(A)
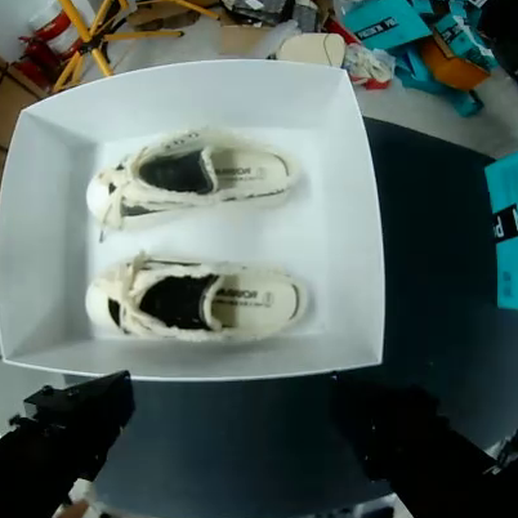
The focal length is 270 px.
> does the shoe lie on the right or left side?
left
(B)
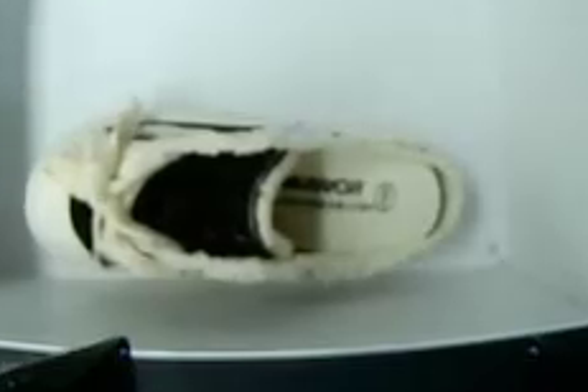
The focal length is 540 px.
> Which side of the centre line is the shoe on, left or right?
left
